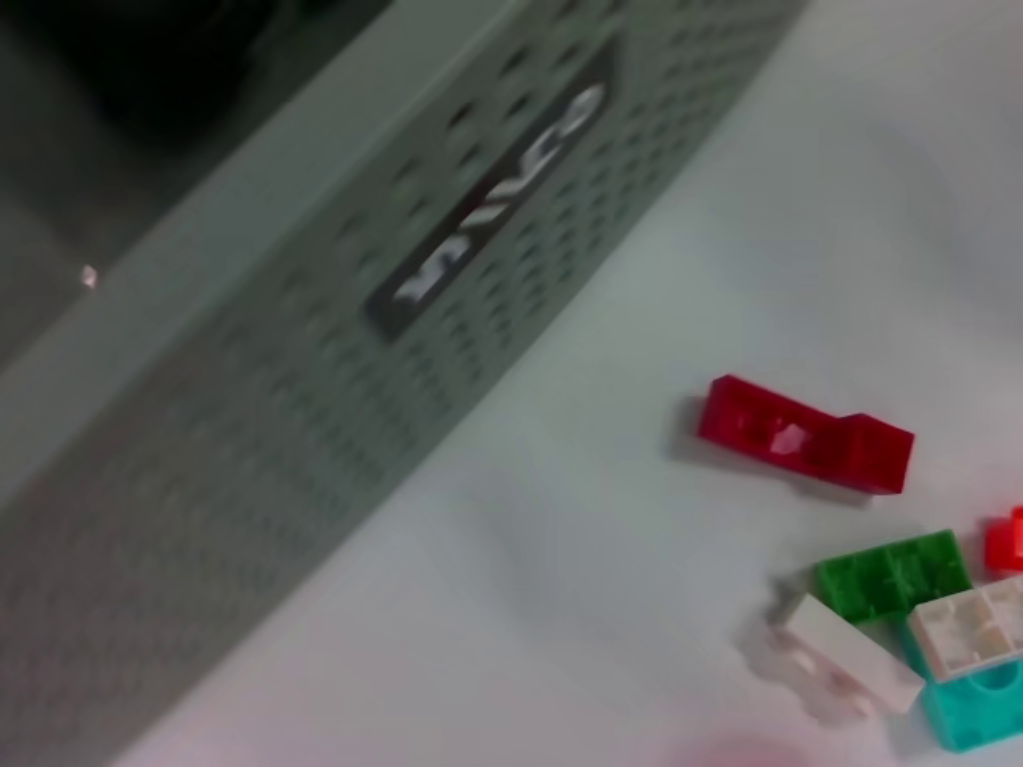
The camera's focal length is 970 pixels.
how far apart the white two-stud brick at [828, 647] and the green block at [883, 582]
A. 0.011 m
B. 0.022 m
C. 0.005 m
B. 0.022 m
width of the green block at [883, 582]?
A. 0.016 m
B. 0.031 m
A. 0.016 m
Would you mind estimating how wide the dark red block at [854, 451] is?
0.016 m
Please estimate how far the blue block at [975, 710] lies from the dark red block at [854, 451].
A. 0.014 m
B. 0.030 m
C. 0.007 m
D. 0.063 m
D. 0.063 m
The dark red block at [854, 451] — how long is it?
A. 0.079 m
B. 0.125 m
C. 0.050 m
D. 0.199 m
C. 0.050 m
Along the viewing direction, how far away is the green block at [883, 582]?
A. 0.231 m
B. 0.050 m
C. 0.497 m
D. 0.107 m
A. 0.231 m
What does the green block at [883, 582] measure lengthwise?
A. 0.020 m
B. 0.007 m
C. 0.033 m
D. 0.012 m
C. 0.033 m
